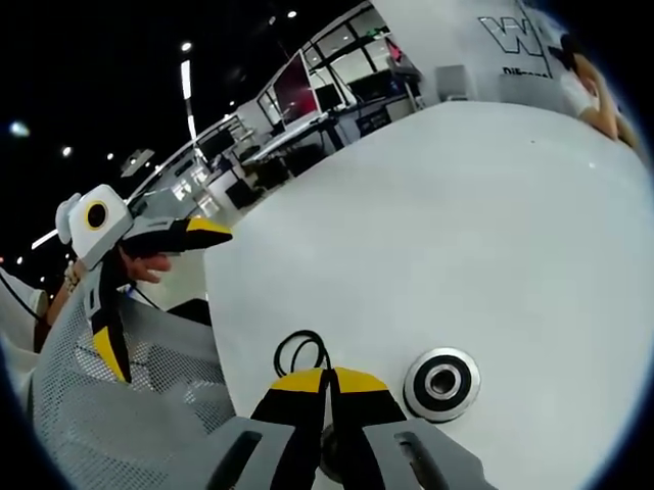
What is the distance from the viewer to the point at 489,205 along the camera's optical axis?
176 millimetres

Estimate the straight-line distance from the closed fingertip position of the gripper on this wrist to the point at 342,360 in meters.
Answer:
0.018

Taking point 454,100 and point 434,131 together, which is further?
point 454,100

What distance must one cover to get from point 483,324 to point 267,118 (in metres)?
5.668

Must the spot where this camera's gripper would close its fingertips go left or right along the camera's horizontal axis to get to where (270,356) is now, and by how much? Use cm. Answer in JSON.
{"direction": "left", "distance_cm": 5.4}

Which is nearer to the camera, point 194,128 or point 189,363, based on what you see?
point 189,363

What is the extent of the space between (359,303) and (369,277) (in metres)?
0.028

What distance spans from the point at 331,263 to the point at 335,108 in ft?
9.232

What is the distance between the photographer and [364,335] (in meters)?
0.148

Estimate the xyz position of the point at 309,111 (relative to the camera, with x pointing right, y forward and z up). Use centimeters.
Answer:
(-6.1, 54.3, 46.0)

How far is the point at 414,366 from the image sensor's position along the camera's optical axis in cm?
10.1

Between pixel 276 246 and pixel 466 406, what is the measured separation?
287mm

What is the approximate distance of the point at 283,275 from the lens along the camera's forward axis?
0.244 metres

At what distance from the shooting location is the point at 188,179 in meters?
4.081

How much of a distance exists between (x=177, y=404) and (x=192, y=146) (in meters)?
5.646

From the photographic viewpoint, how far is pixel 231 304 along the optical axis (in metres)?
0.249

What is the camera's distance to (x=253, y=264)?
0.294 meters

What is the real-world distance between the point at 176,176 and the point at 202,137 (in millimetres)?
1132

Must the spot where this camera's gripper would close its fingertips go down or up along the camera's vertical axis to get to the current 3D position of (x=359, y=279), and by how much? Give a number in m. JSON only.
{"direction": "up", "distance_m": 0.047}

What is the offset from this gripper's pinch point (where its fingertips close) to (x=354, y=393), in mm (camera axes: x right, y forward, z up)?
(6, -50, 9)

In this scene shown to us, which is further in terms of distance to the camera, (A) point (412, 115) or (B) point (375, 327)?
(A) point (412, 115)

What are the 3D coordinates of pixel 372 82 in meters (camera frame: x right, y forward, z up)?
(0.594, 2.150, 2.466)

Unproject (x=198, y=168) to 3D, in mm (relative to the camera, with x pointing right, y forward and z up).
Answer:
(-3090, 4107, 2214)

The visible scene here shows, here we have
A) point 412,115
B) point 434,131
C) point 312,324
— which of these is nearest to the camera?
point 312,324

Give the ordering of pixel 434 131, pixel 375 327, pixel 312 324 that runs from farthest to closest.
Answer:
pixel 434 131 > pixel 312 324 > pixel 375 327

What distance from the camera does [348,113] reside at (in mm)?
1620

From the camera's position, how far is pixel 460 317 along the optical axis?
12.3cm
